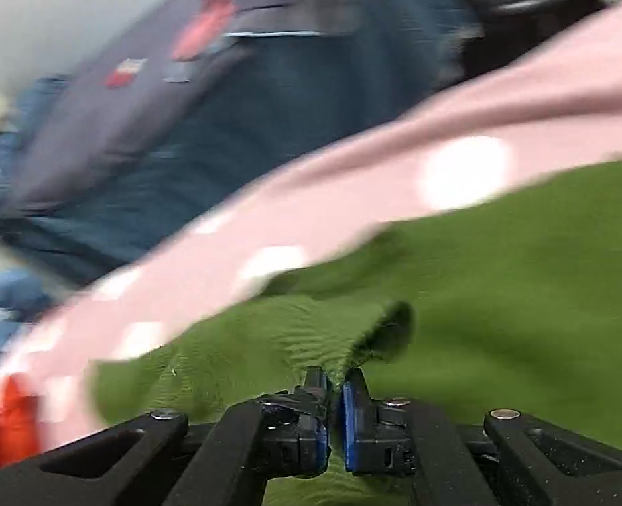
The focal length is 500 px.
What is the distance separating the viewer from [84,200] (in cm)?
132.2

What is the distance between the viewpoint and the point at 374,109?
87.1 centimetres

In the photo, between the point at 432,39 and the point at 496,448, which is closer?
the point at 496,448

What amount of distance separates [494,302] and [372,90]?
2.140 feet

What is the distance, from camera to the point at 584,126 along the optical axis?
0.967 ft

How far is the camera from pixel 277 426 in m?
0.099

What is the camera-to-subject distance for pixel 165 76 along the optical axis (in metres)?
0.880

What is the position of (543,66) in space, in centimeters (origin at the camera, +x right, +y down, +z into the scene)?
(17.7, -14.6, 33.7)

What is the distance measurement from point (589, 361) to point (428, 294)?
11.9 cm

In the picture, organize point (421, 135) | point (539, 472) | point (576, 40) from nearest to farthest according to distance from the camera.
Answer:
point (539, 472) < point (576, 40) < point (421, 135)

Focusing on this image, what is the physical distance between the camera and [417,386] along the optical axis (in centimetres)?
27.7

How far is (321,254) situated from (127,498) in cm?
37.4

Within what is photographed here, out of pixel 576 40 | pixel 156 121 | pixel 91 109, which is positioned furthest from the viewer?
pixel 91 109

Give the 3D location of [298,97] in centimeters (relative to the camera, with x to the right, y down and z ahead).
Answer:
(-2.3, -26.3, 82.3)

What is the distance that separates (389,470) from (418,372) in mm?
198

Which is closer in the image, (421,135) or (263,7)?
(421,135)

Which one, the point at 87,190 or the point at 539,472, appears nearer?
the point at 539,472

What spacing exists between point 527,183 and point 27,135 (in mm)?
2051

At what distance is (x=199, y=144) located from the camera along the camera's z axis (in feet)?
3.246

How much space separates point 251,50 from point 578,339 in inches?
26.32

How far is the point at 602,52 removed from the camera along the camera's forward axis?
0.298 m

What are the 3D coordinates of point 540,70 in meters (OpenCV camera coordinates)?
(0.174, -0.141, 0.336)

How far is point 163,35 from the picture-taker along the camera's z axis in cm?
113.0
